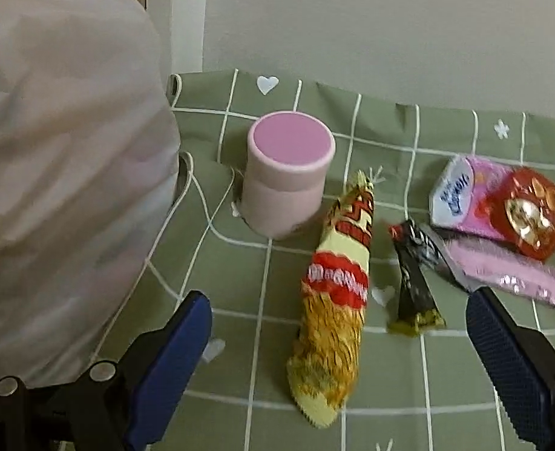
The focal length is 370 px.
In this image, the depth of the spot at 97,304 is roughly 13.5 cm.
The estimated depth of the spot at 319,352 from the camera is 15.6 cm.
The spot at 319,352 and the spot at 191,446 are 8.0 cm apart.
